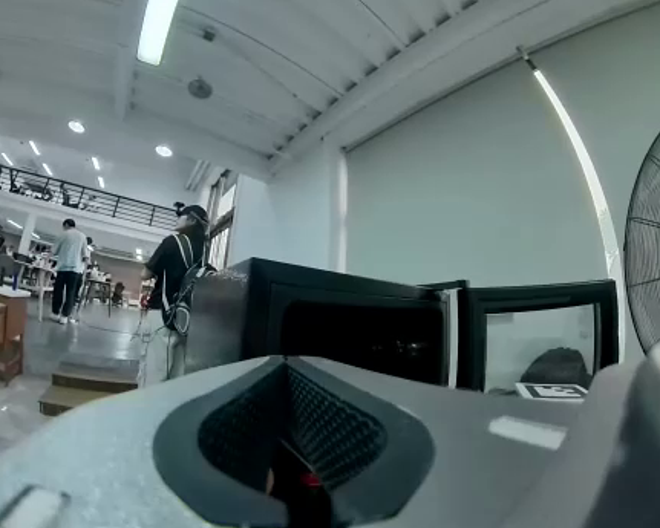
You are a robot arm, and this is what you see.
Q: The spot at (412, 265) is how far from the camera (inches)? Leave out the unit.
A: 64.2
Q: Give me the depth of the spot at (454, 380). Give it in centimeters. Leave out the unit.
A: 38.4
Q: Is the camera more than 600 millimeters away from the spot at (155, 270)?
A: Yes.
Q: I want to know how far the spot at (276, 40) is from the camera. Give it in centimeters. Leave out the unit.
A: 129.8
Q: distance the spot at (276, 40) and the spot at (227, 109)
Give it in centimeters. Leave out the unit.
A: 96.5
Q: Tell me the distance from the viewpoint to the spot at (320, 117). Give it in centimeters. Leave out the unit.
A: 216.7
